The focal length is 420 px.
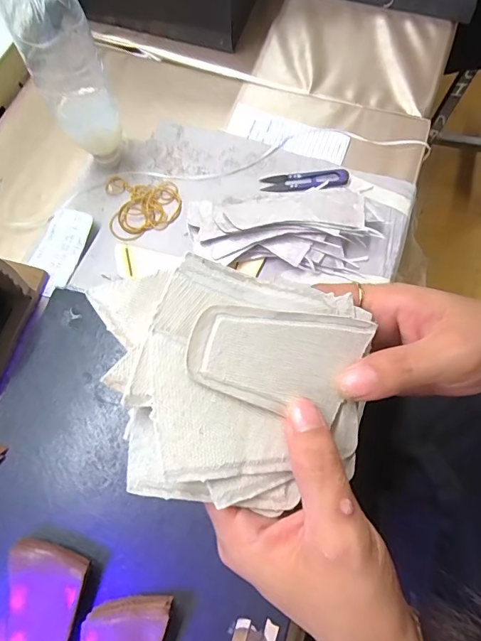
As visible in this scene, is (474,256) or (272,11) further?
(474,256)

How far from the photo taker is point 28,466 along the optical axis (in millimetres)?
378

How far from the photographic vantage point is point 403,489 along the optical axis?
42.4cm

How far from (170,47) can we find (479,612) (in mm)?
681

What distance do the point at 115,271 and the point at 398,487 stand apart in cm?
37.4

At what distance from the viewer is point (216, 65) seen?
1.911ft

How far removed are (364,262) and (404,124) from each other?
203 millimetres

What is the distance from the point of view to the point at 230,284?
0.18 meters

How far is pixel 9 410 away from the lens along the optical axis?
394 millimetres

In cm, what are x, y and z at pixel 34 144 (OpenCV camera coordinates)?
(-26.0, -22.2, 53.3)

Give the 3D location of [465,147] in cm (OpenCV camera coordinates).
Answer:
(68.8, -52.9, 128.9)

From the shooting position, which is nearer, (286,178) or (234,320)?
(234,320)

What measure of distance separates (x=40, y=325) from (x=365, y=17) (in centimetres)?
61.6

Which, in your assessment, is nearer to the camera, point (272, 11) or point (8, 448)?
point (8, 448)

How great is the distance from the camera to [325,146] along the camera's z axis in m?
0.51

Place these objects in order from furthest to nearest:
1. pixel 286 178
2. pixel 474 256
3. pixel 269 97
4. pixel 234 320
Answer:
pixel 474 256 → pixel 269 97 → pixel 286 178 → pixel 234 320

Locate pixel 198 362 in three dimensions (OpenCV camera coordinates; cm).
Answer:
(-1.7, 1.7, 16.8)

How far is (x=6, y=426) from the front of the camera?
15.32 inches

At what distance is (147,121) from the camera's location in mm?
537

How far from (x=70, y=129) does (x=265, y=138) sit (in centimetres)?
22.5

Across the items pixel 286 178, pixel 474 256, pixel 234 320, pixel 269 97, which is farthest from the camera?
pixel 474 256

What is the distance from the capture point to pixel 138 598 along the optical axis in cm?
33.7

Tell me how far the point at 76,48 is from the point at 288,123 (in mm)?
262
